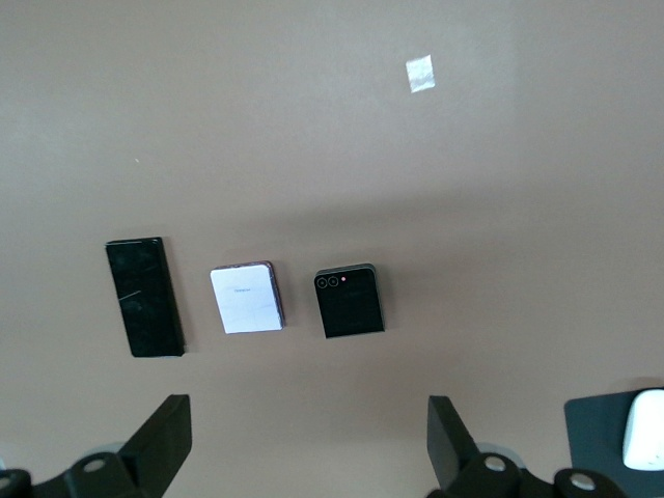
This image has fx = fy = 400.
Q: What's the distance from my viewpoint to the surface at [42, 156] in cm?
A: 47.7
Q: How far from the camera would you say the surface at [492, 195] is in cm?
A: 43.1
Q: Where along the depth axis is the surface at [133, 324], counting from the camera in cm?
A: 51.5
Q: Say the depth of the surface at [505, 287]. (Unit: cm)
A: 45.9
